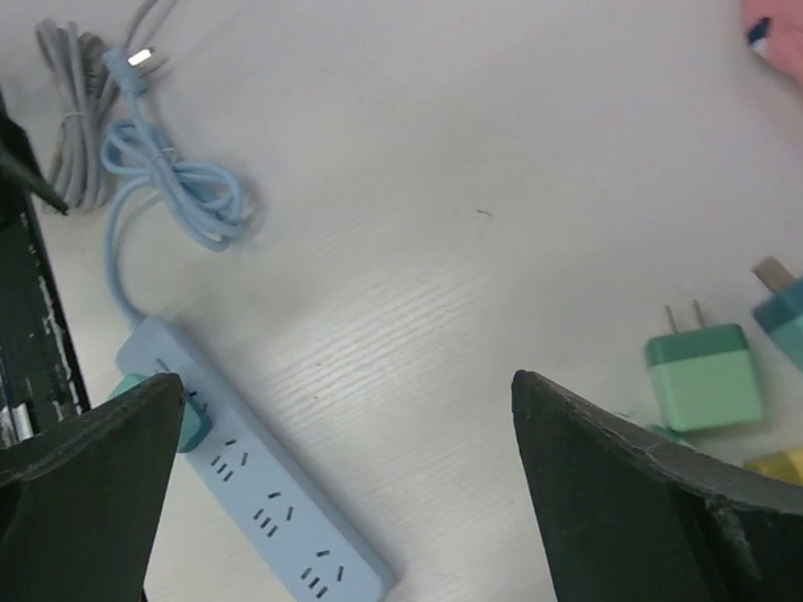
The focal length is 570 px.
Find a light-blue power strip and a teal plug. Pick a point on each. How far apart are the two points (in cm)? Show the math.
Light-blue power strip: pixel (319, 556), depth ~ 30.3 cm
Teal plug: pixel (203, 424), depth ~ 33.4 cm
Offset in the image plane ~ 9.5 cm
Depth offset = 33.4 - 30.3 = 3.1 cm
Straight-line distance = sqrt(offset in the image plane**2 + depth offset**2) = sqrt(9.5**2 + 3.1**2) = 10.0 cm
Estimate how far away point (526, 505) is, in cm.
29.8
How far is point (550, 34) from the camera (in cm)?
35.4
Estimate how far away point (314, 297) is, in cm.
37.0
